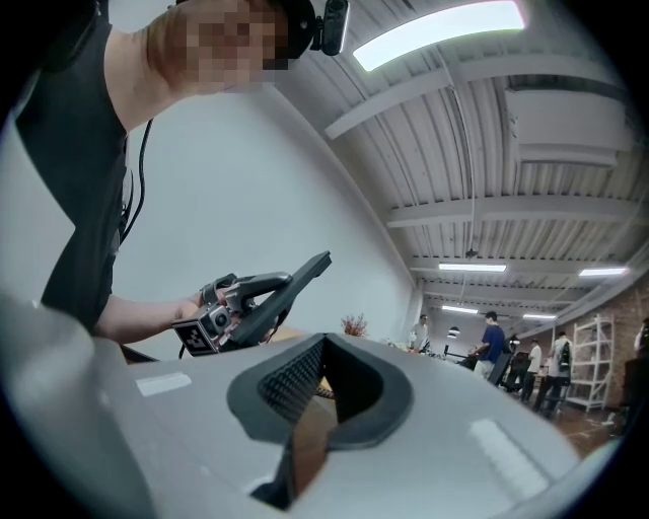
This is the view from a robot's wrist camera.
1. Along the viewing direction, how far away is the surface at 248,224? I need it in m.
1.228 metres
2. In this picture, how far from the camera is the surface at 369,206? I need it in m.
2.271 metres
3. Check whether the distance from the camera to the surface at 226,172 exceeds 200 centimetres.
no
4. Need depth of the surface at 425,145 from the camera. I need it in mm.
1401 millimetres
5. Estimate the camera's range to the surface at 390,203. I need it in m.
2.507 metres
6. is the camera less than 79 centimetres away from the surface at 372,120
no
